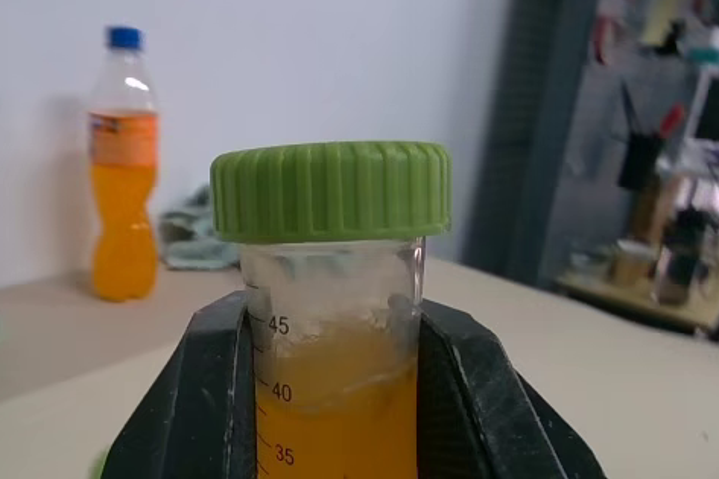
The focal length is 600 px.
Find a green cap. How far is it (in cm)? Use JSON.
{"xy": [373, 190], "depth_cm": 7.4}
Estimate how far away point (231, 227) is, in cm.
8.3
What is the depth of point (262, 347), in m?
0.089
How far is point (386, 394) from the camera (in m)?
0.085
